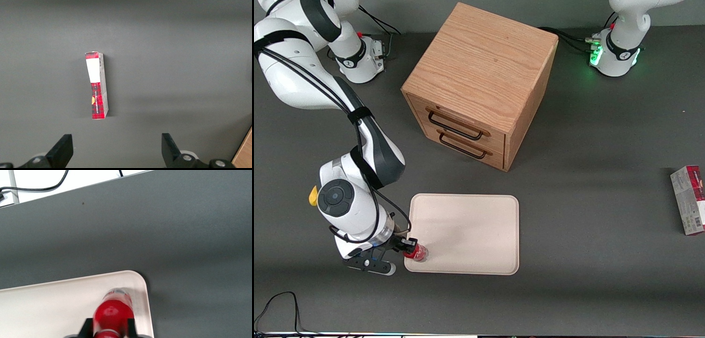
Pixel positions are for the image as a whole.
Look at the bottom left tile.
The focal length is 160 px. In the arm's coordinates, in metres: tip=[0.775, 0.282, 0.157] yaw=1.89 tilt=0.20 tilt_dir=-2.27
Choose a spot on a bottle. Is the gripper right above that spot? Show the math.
Bottle: at (113, 316)
Where the gripper would land: (107, 327)
Offset right in the image ≈ 0.007 m
Offset up in the image ≈ 0.011 m
Image right, in the arm's axes = (cos(yaw), sin(yaw)) = (cos(1.89), sin(1.89)) = (-0.314, 0.949)
Image up, in the arm's axes = (-sin(yaw), cos(yaw)) = (-0.949, -0.314)
Move = offset right * image right + offset up * image up = 0.007 * (-0.314, 0.949) + 0.011 * (-0.949, -0.314) = (-0.013, 0.003) m
Goal = tip + move = (0.775, 0.282) + (-0.013, 0.003) = (0.762, 0.285) m
Length of the move = sqrt((-0.013)^2 + 0.003^2) = 0.013 m
Lined up (within 0.02 m)? 0.013 < 0.02, so yes
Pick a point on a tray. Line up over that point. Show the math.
Tray: at (35, 310)
Where the gripper would land: (107, 327)
Offset right in the image ≈ -0.179 m
Offset up in the image ≈ -0.016 m, after correcting for the viewing angle (in raw pixels, the point is above the landing spot)
Image right, in the arm's axes = (cos(yaw), sin(yaw)) = (cos(1.89), sin(1.89)) = (-0.314, 0.949)
Image up, in the arm's axes = (-sin(yaw), cos(yaw)) = (-0.949, -0.314)
Move = offset right * image right + offset up * image up = -0.179 * (-0.314, 0.949) + (-0.016) * (-0.949, -0.314) = (0.071, -0.165) m
Goal = tip + move = (0.775, 0.282) + (0.071, -0.165) = (0.846, 0.117) m
Length of the move = sqrt(0.071^2 + (-0.165)^2) = 0.180 m
Lined up before the move (within 0.02 m)? 0.180 >= 0.02, so no
